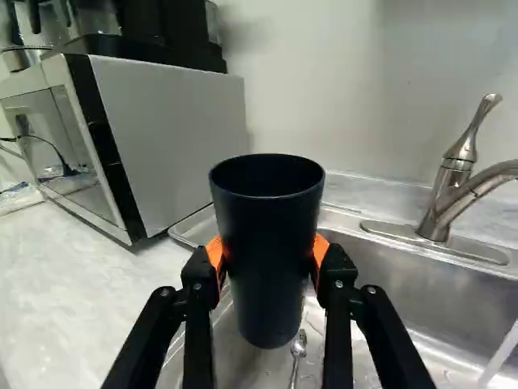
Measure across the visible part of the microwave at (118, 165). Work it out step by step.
True span ≈ 30.5 cm
Endpoints: (110, 235), (131, 60)
Apparent span = sqrt((131 - 110)^2 + (235 - 60)^2) = 176 px
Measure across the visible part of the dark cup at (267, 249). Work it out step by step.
True span ≈ 17.6 cm
Endpoints: (267, 154), (267, 348)
Apparent span = 348 - 154 = 194 px
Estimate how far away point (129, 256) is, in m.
0.367
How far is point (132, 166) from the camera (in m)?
0.313
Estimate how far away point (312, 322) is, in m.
0.449
